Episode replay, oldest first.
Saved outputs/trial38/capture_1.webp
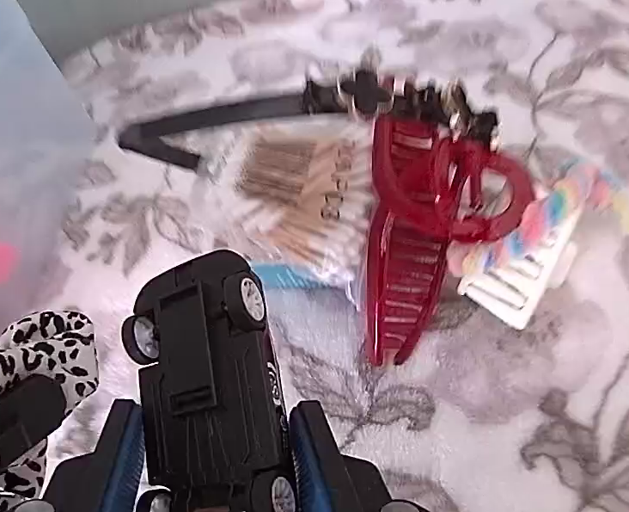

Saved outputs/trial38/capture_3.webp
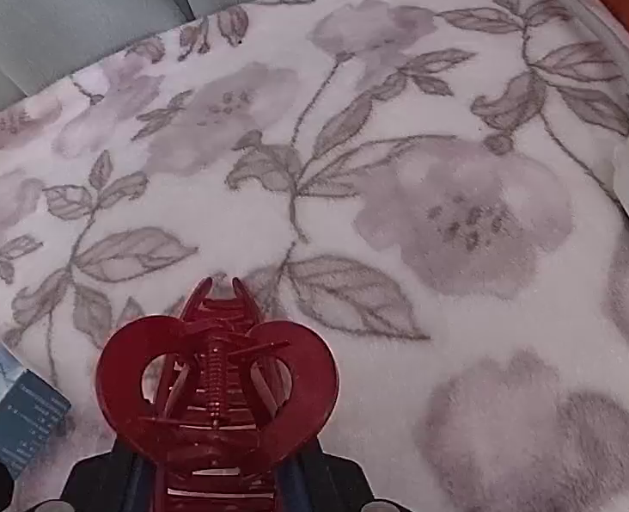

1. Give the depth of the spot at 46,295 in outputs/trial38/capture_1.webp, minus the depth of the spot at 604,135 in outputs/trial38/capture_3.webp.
112 millimeters
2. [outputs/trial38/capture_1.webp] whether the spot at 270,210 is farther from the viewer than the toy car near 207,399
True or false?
True
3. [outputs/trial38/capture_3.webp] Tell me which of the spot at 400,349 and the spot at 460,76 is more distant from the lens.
The spot at 460,76
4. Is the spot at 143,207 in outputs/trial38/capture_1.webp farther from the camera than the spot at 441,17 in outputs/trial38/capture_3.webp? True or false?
True
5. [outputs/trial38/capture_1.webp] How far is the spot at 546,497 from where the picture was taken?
Approximately 171 millimeters
